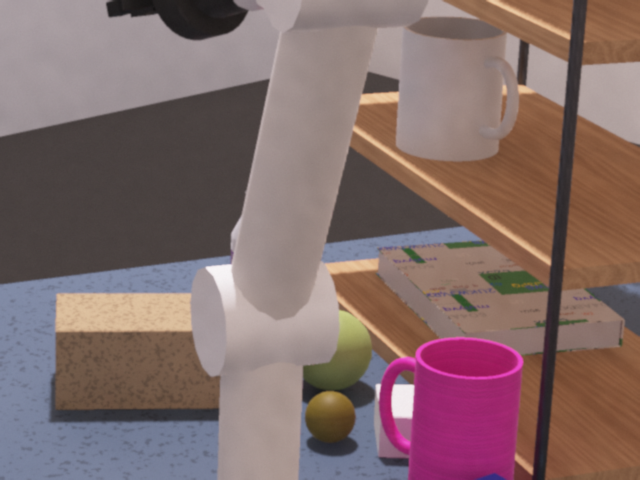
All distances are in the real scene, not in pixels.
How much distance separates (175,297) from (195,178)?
11.532 feet

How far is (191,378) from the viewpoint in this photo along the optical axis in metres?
1.56

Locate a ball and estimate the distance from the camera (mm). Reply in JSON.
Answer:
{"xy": [330, 417], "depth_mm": 1503}

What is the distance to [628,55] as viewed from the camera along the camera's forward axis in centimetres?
135.2

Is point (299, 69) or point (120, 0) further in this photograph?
point (120, 0)

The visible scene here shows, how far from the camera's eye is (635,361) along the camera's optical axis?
1667 mm

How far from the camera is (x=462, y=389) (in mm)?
1373

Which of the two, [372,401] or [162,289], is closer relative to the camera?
[372,401]

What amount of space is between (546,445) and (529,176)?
0.27 metres

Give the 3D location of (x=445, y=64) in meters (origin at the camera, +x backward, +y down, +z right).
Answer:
(-1.604, -0.144, 0.103)

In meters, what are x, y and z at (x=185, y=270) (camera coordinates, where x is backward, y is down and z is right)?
(-1.879, 0.029, -0.129)

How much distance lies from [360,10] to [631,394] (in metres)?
0.65

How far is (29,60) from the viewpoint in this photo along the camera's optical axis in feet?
17.77

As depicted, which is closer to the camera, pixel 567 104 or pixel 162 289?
pixel 567 104

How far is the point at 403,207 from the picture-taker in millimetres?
4965

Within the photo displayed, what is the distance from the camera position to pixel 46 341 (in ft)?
5.56

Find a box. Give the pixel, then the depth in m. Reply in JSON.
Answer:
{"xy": [129, 354], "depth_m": 1.552}

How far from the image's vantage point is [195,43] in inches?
230.97

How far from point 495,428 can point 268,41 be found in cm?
477.6
